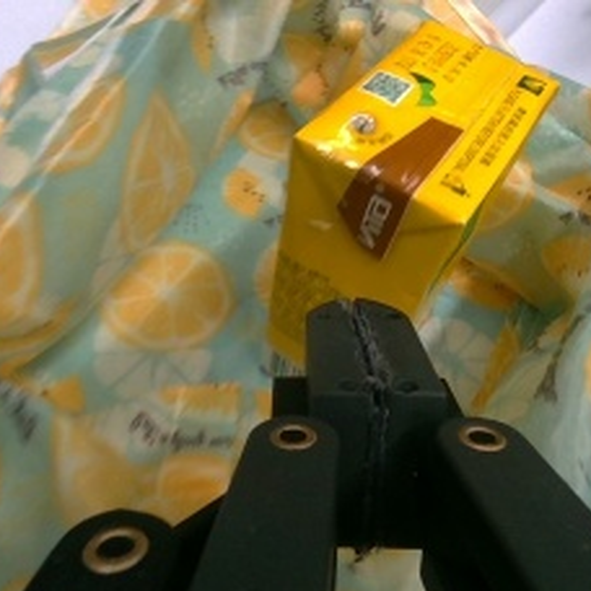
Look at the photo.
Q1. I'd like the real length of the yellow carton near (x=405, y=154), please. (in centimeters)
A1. 12

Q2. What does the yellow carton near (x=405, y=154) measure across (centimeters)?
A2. 5

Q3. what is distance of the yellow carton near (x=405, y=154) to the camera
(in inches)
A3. 5

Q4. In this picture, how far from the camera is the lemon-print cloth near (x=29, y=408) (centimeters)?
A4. 11

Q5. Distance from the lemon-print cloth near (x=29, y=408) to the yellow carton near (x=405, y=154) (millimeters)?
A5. 100

